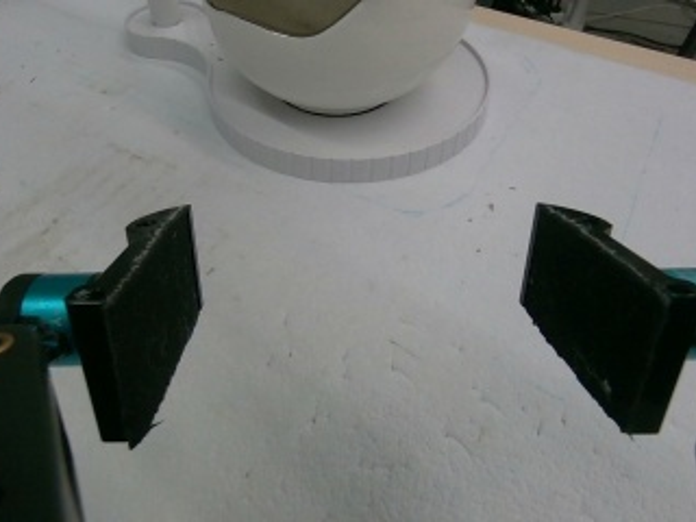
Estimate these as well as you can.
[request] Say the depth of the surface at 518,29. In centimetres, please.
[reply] Its depth is about 35.0 centimetres.
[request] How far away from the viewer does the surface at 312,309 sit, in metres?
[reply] Close to 0.193 metres.
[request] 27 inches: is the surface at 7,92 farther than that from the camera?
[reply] no
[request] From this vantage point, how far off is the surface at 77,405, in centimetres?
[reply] 16.4 centimetres from the camera.
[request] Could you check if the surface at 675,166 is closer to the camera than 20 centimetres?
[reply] no
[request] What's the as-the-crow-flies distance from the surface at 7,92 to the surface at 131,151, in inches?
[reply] Close to 4.5 inches.
